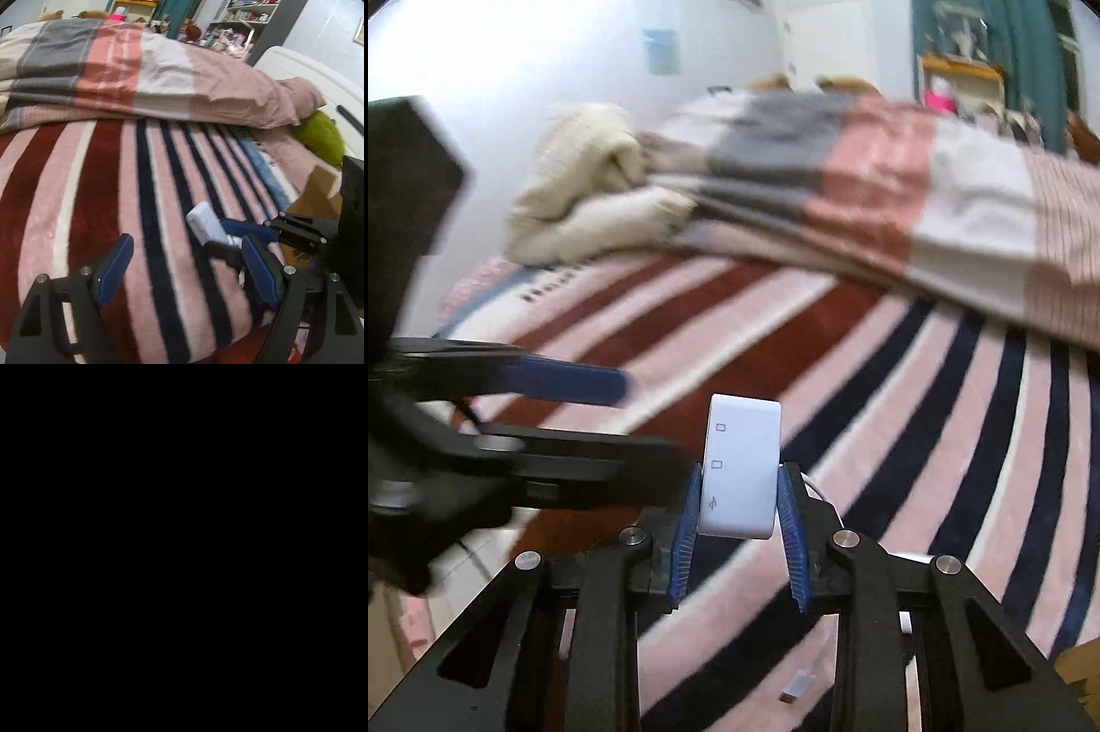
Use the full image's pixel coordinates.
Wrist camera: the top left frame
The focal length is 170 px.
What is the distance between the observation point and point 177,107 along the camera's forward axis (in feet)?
1.489

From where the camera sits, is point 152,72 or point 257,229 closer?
point 257,229

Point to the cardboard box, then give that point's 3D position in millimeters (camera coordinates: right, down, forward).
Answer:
[318,196], at (233, 21, 224)

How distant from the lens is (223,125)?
64.0cm

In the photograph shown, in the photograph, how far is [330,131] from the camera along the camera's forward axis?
1.797 ft

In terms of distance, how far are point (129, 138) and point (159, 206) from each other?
0.193 metres

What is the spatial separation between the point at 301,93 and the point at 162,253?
76.0 centimetres

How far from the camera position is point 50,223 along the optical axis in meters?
0.188

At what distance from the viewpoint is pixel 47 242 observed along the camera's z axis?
0.551 ft

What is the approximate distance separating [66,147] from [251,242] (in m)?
0.358

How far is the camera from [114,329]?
0.133 metres

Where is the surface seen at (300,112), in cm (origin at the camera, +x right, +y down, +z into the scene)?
(49.0, -30.0, 55.3)

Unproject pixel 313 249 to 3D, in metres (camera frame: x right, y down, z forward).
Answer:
(0.129, 0.066, 0.123)

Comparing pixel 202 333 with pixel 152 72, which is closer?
pixel 202 333

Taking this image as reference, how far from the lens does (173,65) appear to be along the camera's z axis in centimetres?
41.2

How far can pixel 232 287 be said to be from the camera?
0.725 feet

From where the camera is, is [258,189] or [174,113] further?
[174,113]

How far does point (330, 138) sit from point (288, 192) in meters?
0.410
